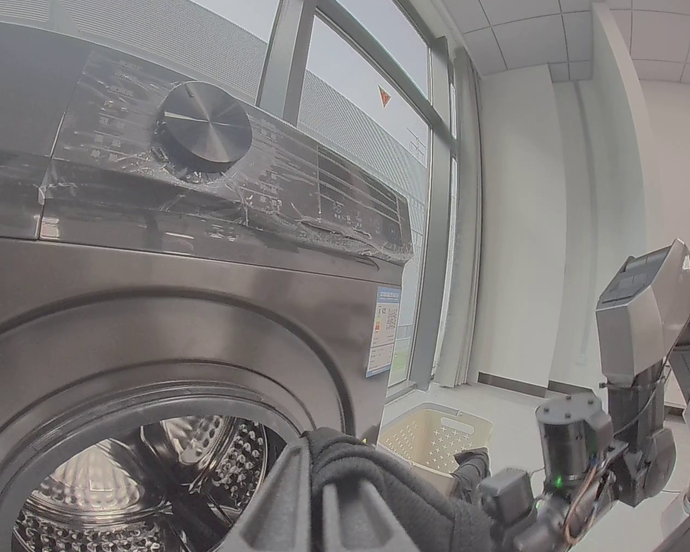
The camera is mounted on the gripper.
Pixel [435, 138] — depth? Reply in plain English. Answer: Roughly 205.8 cm.
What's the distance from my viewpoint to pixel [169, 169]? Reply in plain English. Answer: Close to 13.6 cm.
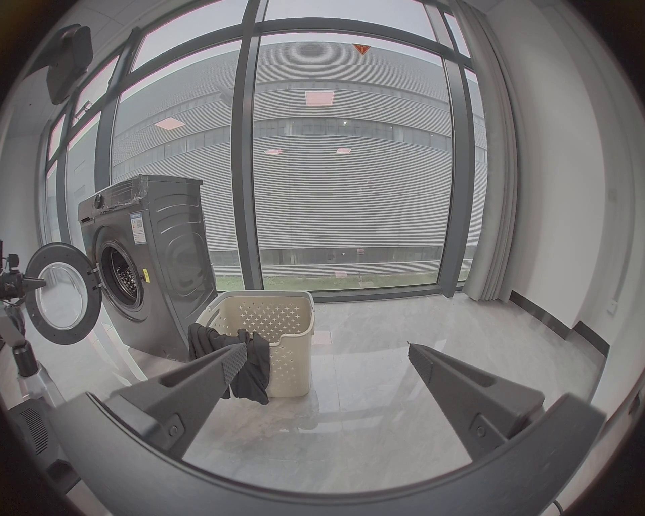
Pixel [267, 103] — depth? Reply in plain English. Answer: Roughly 83.8 cm.
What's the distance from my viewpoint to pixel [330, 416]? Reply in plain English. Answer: Close to 48.3 cm.
